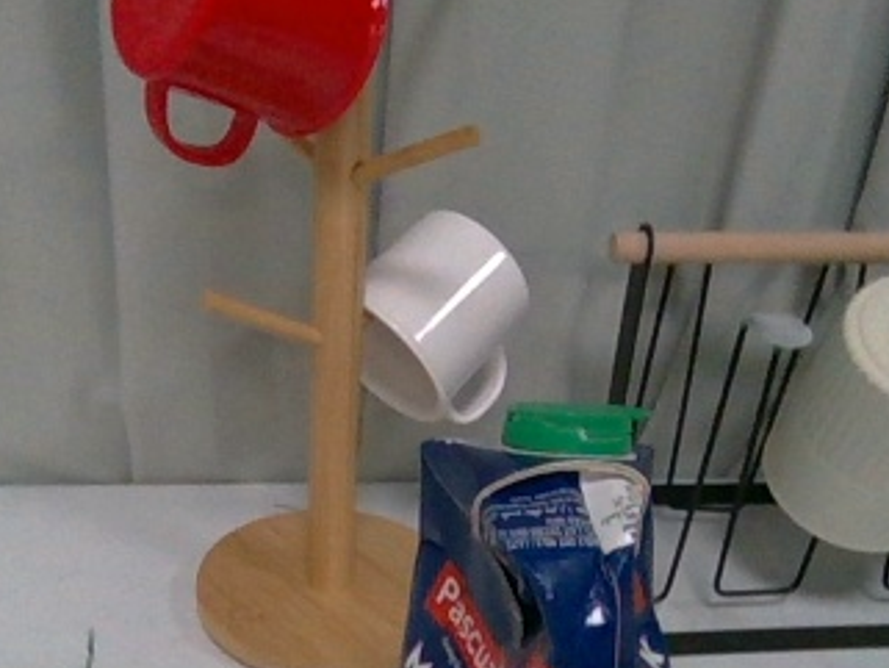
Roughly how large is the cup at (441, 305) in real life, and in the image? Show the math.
Real size: about 8.8 cm
Edges: (409, 414), (467, 220)
Apparent size = sqrt((467 - 409)^2 + (414 - 220)^2) = 202 px
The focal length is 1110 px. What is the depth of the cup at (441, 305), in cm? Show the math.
Depth = focal length * real size / apparent size = 1110 * 8.8 / 202 = 48.4 cm
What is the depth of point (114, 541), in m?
0.573
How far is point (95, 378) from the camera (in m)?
0.565
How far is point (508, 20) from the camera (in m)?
0.467
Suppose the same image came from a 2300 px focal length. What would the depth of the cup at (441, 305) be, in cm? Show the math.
Depth = focal length * real size / apparent size = 2300 * 8.8 / 202 = 100.2 cm
